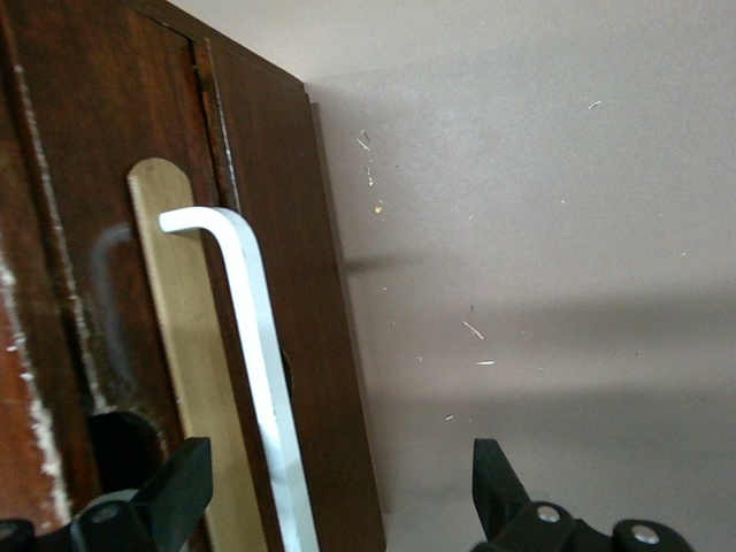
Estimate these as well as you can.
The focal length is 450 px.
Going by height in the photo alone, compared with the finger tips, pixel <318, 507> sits lower.
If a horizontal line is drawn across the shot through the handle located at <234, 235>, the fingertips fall below it.
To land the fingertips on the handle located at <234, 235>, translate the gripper 3.7 cm to the left, 7.9 cm up and 0.5 cm back.
